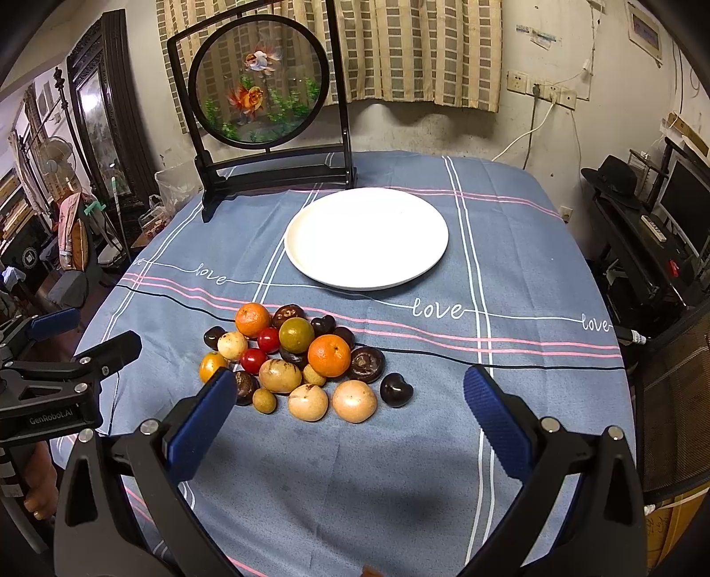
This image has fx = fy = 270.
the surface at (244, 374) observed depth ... 28.7cm.
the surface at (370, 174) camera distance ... 58.7cm.
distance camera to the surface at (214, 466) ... 22.2cm.
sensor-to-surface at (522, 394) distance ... 24.1cm.
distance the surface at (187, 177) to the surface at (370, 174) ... 97.7cm.
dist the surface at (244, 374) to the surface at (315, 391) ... 9.2cm.
